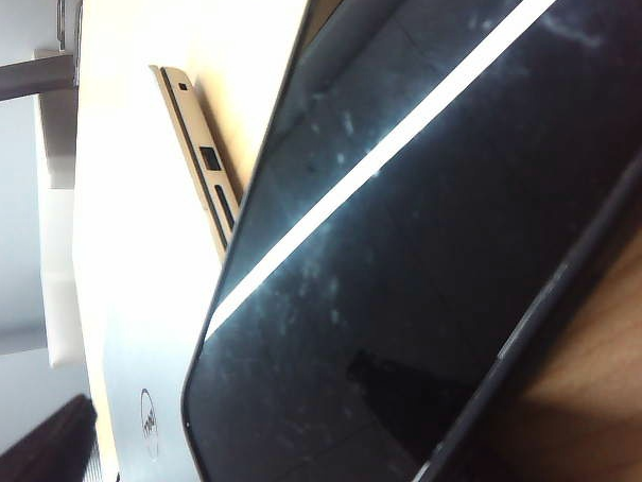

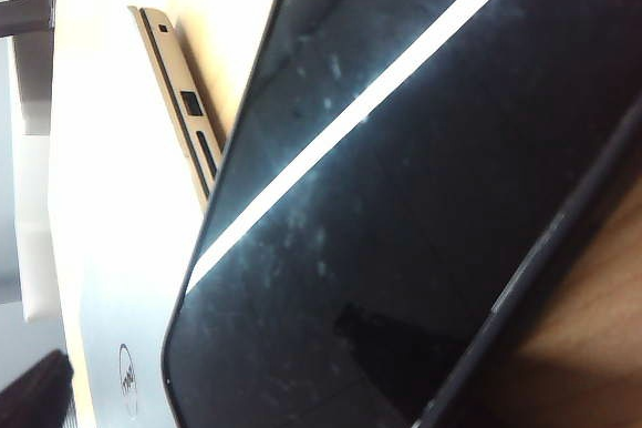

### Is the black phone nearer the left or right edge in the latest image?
Right.

